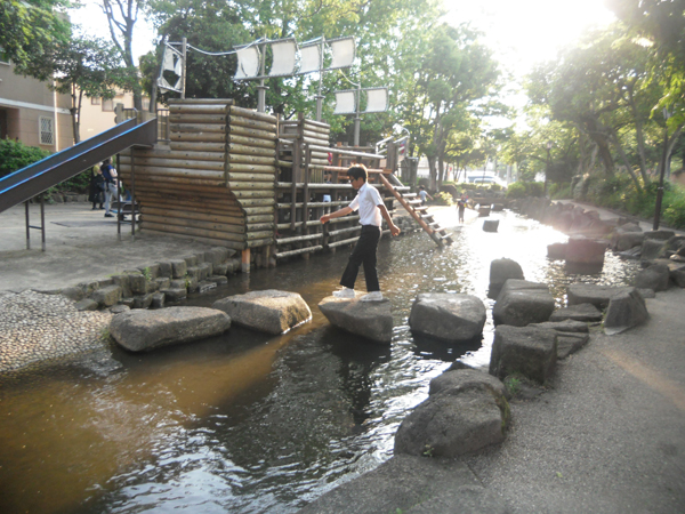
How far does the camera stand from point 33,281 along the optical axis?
7.25 meters

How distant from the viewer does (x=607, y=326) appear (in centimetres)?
644

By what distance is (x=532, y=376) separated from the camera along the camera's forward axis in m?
4.83

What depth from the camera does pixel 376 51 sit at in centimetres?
2881

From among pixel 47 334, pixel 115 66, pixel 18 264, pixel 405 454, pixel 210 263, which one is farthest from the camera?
pixel 115 66

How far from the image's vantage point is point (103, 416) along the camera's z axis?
15.2ft

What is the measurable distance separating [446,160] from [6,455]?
199ft

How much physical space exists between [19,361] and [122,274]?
2.60 m

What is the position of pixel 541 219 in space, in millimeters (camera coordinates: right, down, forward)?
(12080, -2250, 29891)

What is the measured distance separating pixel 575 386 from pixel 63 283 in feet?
22.7

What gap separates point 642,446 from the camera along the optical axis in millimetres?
3652

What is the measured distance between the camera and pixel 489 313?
8.57 m

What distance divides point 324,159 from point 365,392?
10667mm

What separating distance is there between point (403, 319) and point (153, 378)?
408 cm

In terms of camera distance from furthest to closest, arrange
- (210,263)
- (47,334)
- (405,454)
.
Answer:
1. (210,263)
2. (47,334)
3. (405,454)

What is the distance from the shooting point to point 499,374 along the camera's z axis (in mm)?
5008

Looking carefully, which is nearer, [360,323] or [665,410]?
[665,410]

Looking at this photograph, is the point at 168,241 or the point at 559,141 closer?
the point at 168,241

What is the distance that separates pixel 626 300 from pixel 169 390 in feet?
18.8

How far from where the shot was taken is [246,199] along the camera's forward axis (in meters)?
10.5

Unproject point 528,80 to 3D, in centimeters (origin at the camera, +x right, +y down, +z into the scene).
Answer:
(1016, -966, 2700)

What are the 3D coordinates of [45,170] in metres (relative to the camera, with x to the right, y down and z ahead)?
(-5.11, -1.48, 8.47)

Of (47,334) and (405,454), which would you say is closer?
(405,454)
